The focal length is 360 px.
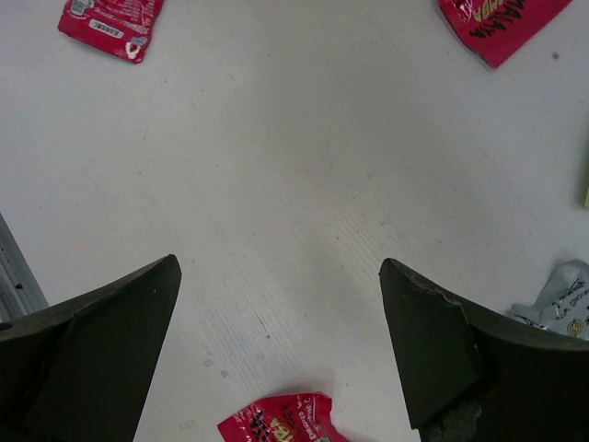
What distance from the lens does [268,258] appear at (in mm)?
302

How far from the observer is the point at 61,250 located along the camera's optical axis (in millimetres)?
325

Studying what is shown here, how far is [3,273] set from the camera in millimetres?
342

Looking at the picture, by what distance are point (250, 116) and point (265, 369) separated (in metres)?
0.216

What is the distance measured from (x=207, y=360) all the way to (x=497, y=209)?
0.870ft

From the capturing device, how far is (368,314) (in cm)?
28.7

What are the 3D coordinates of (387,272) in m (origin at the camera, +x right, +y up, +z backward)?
(0.037, -0.018, -0.143)

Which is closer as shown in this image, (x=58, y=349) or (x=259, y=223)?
(x=58, y=349)

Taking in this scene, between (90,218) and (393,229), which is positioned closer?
(393,229)

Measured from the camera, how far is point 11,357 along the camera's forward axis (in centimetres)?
6.2

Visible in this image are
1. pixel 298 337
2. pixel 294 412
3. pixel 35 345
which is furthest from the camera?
pixel 298 337

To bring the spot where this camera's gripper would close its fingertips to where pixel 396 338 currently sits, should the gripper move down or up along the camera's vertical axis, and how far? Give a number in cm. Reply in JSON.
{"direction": "down", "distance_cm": 2.4}

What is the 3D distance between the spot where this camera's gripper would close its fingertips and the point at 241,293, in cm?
16.1

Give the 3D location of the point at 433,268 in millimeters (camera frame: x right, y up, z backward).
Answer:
(110, -33, -285)

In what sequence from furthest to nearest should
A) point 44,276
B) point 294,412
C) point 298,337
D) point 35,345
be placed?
point 44,276 > point 298,337 > point 294,412 > point 35,345

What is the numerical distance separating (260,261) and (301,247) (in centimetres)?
3.6

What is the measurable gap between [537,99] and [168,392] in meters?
0.388

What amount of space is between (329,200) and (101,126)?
224 mm

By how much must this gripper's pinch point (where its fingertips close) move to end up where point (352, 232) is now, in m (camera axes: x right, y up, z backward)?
(0.053, 0.012, -0.147)

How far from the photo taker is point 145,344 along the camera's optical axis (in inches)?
4.62

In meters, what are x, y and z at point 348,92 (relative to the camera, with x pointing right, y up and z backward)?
(0.046, 0.116, -0.310)

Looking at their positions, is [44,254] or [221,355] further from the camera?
[44,254]

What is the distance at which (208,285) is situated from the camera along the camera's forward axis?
305 millimetres

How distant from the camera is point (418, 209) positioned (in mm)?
292

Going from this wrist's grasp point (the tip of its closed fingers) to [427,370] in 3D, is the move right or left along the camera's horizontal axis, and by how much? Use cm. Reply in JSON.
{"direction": "right", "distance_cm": 4.4}

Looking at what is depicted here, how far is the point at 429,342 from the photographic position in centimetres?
9.9

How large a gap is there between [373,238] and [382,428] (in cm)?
14.8
